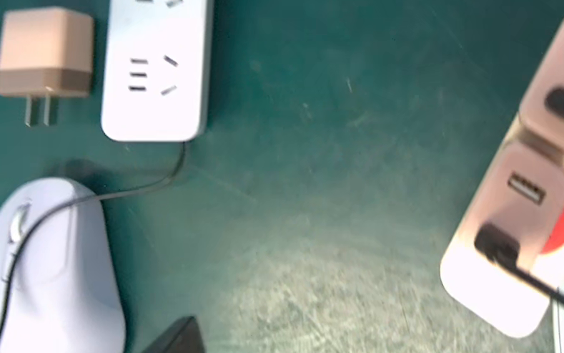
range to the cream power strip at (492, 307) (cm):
20.2
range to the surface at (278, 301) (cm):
27.7
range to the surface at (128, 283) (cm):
31.9
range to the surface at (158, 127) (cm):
27.2
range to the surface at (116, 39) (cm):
27.5
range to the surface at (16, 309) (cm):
30.5
